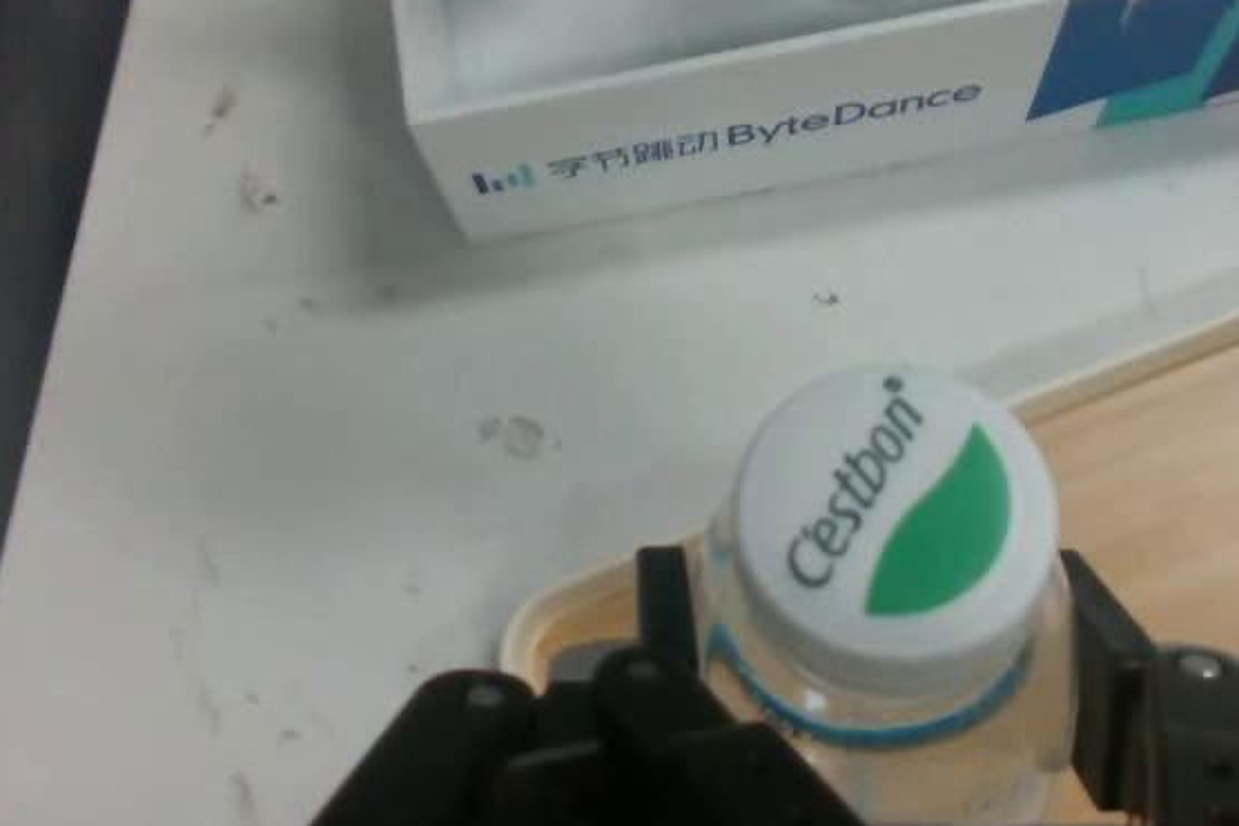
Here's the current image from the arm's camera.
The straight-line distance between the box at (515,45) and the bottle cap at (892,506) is 34.9 cm.
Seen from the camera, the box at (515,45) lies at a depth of 46.1 cm.
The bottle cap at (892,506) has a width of 3.3 cm.
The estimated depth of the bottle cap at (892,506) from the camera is 14.3 cm.
